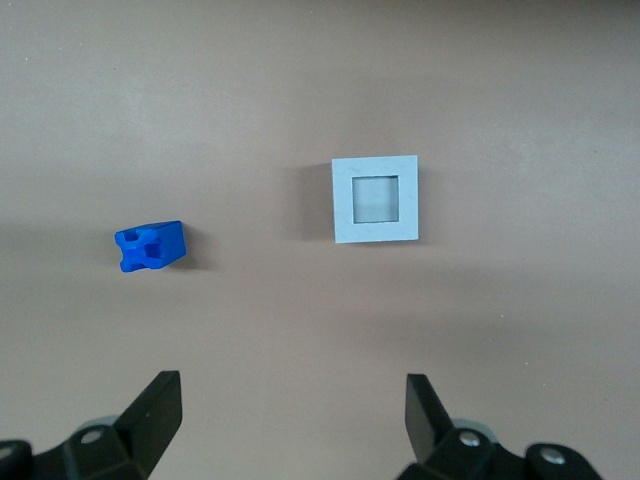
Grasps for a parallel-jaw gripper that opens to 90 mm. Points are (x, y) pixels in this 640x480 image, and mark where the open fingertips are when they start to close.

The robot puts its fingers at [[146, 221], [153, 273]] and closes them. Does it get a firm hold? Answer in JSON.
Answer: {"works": true}

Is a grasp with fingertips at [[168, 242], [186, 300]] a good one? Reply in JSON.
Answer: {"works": false, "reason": "finger_hits_object"}

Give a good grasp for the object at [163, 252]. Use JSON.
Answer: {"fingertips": [[114, 230], [172, 265]]}

